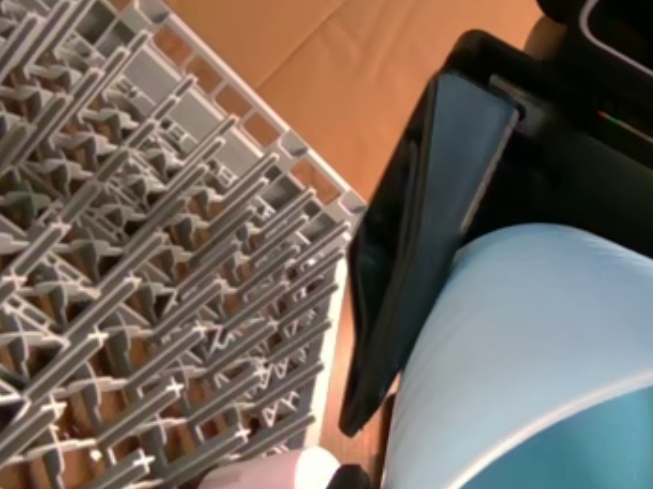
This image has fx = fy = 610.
Am I right that the spot at pixel (286, 193) is closer to the camera than the spot at pixel (558, 355), or not?
Answer: nope
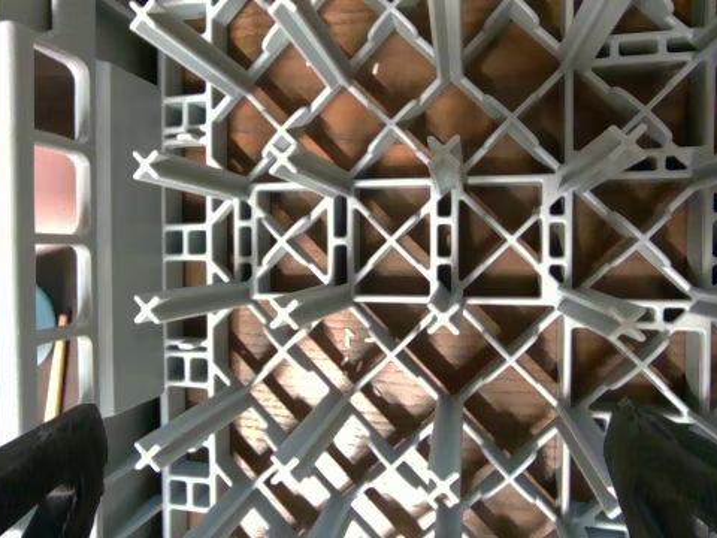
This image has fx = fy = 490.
Am I right that the spot at pixel (211, 90) is closer to the camera than the spot at pixel (592, 319), or not?
Answer: nope
